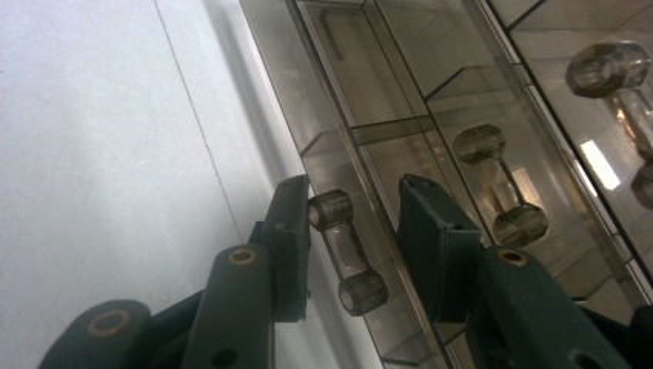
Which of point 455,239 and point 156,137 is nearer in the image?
point 455,239

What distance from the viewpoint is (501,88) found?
9.2cm

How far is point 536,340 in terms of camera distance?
0.158ft

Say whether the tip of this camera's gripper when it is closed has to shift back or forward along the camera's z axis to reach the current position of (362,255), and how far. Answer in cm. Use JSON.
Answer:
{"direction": "back", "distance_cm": 2.6}

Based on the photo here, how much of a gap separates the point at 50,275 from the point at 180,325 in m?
0.057

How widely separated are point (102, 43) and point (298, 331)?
121 millimetres

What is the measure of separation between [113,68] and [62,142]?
32 mm

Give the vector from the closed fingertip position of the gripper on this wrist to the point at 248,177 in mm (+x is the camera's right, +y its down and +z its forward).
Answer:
(-37, -9, 10)

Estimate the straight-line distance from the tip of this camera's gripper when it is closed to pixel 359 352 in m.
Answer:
0.052

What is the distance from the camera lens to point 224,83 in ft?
0.430

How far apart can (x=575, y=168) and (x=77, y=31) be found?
159 mm

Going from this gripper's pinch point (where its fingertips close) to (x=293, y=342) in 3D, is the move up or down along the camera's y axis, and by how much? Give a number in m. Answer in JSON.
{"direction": "down", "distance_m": 0.045}

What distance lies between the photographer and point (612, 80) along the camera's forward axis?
2.56 inches

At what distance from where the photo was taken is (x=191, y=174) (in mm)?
115

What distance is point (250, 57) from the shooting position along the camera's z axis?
5.51 inches

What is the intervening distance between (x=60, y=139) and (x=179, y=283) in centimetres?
5.8

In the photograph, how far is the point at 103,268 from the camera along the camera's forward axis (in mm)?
96

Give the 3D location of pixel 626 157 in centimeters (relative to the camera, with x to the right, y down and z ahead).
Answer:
(6.1, -0.5, 6.8)

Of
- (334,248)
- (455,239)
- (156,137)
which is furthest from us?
(156,137)

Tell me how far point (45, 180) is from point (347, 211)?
0.292 ft

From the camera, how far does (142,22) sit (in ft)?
0.416

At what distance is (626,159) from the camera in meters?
0.068

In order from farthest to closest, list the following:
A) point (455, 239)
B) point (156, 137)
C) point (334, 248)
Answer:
1. point (156, 137)
2. point (334, 248)
3. point (455, 239)

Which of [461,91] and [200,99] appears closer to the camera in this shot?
[461,91]

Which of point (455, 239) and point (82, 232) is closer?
point (455, 239)

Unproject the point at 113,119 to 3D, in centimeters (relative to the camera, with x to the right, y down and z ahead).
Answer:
(-7.1, -2.2, 11.1)

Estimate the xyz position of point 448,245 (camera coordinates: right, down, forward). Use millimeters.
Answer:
(26, 13, 70)
